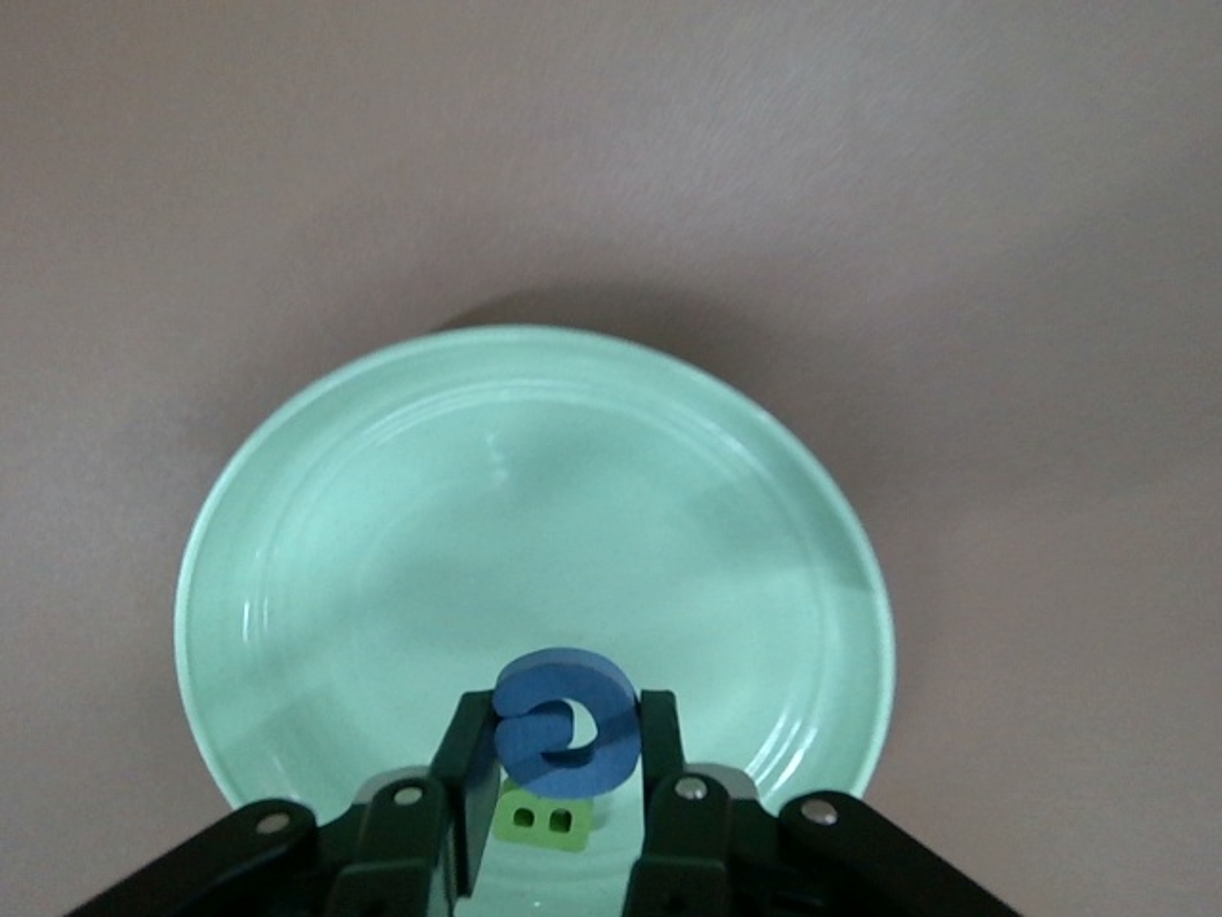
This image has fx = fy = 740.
Input: What would you say the width of the round blue letter is, in inches? Digits only.
Output: 1.1
Input: So how far away from us is the round blue letter in this picture, in inches? Digits only.
Output: 5.9
